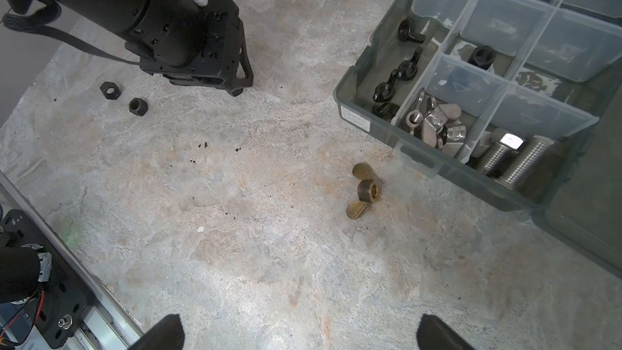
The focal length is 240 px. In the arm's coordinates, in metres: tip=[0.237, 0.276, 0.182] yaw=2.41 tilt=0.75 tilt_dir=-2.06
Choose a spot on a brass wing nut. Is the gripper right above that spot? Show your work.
Brass wing nut: at (363, 189)
Where the gripper would land: (332, 281)
Gap right in the image ≈ 0.037 m
Gap up in the image ≈ 0.087 m
Image right, in the arm's axes = (cos(yaw), sin(yaw)) = (cos(2.41), sin(2.41)) = (-0.744, 0.668)
Image up, in the arm's axes = (-sin(yaw), cos(yaw)) = (-0.668, -0.744)
Move = gap right · image right + gap up · image up = 0.037 · (-0.744, 0.668) + 0.087 · (-0.668, -0.744) = (-0.086, -0.040) m
Target = tip + move = (0.237, 0.276) + (-0.086, -0.040) = (0.151, 0.236) m
Distance to move = √((-0.086)² + (-0.040)²) = 0.095 m
Lined up (within 0.02 m)? 0.095 ≥ 0.02, so no
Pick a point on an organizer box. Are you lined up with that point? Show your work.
Organizer box: at (376, 123)
Where the gripper would land: (332, 281)
Gap right in the image ≈ 0.051 m
Gap up in the image ≈ 0.140 m
Image right, in the arm's axes = (cos(yaw), sin(yaw)) = (cos(2.41), sin(2.41)) = (-0.744, 0.668)
Image up, in the arm's axes = (-sin(yaw), cos(yaw)) = (-0.668, -0.744)
Move = gap right · image right + gap up · image up = 0.051 · (-0.744, 0.668) + 0.140 · (-0.668, -0.744) = (-0.131, -0.070) m
Target = tip + move = (0.237, 0.276) + (-0.131, -0.070) = (0.106, 0.206) m
Distance to move = √((-0.131)² + (-0.070)²) = 0.149 m
Lined up (within 0.02 m)? 0.149 ≥ 0.02, so no
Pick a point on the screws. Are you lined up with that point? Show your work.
Screws: at (524, 163)
Where the gripper would land: (332, 281)
Gap right in the image ≈ 0.170 m
Gap up in the image ≈ 0.096 m
Image right, in the arm's axes = (cos(yaw), sin(yaw)) = (cos(2.41), sin(2.41)) = (-0.744, 0.668)
Image up, in the arm's axes = (-sin(yaw), cos(yaw)) = (-0.668, -0.744)
Move = gap right · image right + gap up · image up = 0.170 · (-0.744, 0.668) + 0.096 · (-0.668, -0.744) = (-0.191, 0.042) m
Target = tip + move = (0.237, 0.276) + (-0.191, 0.042) = (0.046, 0.318) m
Distance to move = √((-0.191)² + 0.042²) = 0.196 m
Lined up (within 0.02 m)? 0.196 ≥ 0.02, so no
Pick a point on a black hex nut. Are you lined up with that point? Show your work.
Black hex nut: at (481, 56)
Where the gripper would land: (332, 281)
Gap right in the image ≈ 0.170 m
Gap up in the image ≈ 0.220 m
Image right, in the arm's axes = (cos(yaw), sin(yaw)) = (cos(2.41), sin(2.41)) = (-0.744, 0.668)
Image up, in the arm's axes = (-sin(yaw), cos(yaw)) = (-0.668, -0.744)
Move = gap right · image right + gap up · image up = 0.170 · (-0.744, 0.668) + 0.220 · (-0.668, -0.744) = (-0.273, -0.050) m
Target = tip + move = (0.237, 0.276) + (-0.273, -0.050) = (-0.036, 0.226) m
Distance to move = √((-0.273)² + (-0.050)²) = 0.278 m
Lined up (within 0.02 m)? 0.278 ≥ 0.02, so no
